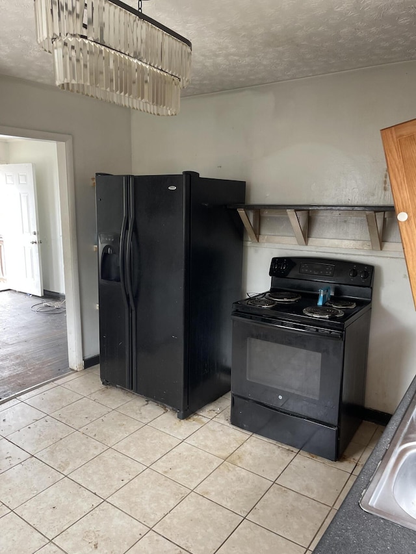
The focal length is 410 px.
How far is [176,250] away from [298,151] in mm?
1102

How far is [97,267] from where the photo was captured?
130 inches

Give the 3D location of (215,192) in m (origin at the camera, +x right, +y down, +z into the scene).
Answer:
(0.05, -0.57, 2.78)

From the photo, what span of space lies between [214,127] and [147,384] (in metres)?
2.01

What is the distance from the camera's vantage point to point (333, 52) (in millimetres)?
2244

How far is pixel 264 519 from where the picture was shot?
193cm

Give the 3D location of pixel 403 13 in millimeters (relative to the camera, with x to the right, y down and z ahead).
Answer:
(836, -1130, 1755)

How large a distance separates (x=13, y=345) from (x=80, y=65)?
11.6 ft

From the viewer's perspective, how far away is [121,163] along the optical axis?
3672mm

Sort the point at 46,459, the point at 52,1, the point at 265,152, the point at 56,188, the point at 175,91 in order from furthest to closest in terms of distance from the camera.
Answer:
the point at 56,188 → the point at 265,152 → the point at 46,459 → the point at 175,91 → the point at 52,1

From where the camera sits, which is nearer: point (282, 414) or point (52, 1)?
point (52, 1)

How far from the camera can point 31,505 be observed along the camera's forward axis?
78.8 inches

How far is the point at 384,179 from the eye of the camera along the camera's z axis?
8.31 feet

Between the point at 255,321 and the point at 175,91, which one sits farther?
the point at 255,321

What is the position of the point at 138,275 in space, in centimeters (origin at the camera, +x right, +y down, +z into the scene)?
(-49, -1, 285)

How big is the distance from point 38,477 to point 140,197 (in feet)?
5.78

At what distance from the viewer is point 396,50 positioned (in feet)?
7.25

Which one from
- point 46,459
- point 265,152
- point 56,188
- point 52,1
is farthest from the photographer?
point 56,188

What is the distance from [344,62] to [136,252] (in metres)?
1.74

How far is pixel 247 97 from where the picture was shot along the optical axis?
300 cm

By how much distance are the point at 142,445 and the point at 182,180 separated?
5.39ft

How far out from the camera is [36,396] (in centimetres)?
308

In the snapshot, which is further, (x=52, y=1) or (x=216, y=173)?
(x=216, y=173)
